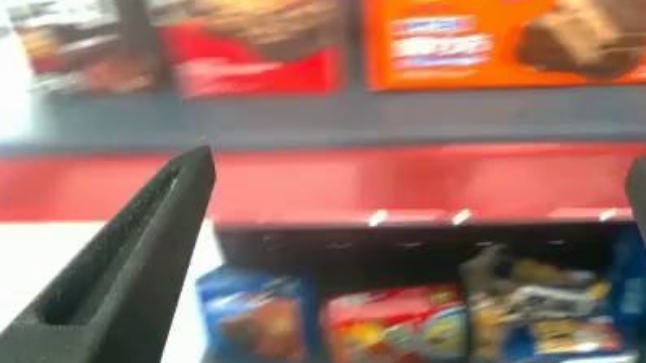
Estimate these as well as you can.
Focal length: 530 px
Prompt: For point [298, 62] and point [117, 341], whose distance to the camera is larger? Answer in a sentence.
Response: Of point [298, 62] and point [117, 341], the one sitting further away is point [298, 62].

Prompt: Guess how far point [309, 51] is from the lens. Tell me briefly.
Response: Point [309, 51] appears at a camera distance of 30.0 centimetres.

Prompt: What's the depth to point [467, 64]? Tell me briefly.
Response: The depth at point [467, 64] is 29.1 centimetres.

Prompt: Find the distance between point [506, 316] and the camera. Tell me briefly.
Response: The z-distance from the camera to point [506, 316] is 49.8 centimetres.

Prompt: Estimate the distance from the camera to point [510, 272]. Tell me briefly.
Response: Point [510, 272] is at a depth of 49.6 centimetres.

Prompt: Distance of point [104, 300] from the lens? Tell me briefly.
Response: Measured from the camera, point [104, 300] is 8.8 centimetres away.

